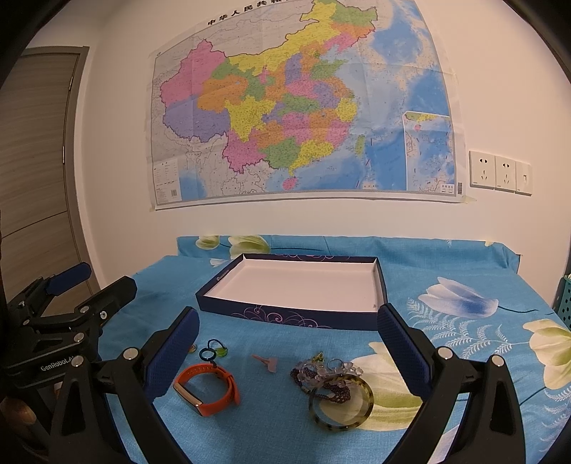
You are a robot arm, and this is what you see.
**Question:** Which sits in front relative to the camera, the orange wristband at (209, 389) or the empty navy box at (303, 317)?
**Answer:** The orange wristband.

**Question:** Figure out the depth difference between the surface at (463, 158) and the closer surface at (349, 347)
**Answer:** Approximately 0.12 meters.

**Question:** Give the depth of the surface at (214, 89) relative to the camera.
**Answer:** Approximately 0.47 meters.

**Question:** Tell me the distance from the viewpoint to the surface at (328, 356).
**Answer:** Approximately 0.23 meters.

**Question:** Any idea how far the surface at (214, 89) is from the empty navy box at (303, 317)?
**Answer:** Approximately 0.61 meters.

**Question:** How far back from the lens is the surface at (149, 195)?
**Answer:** Approximately 0.66 meters.

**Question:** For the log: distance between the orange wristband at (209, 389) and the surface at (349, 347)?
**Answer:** Approximately 0.17 meters.

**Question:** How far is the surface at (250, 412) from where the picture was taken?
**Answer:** Approximately 0.17 meters.

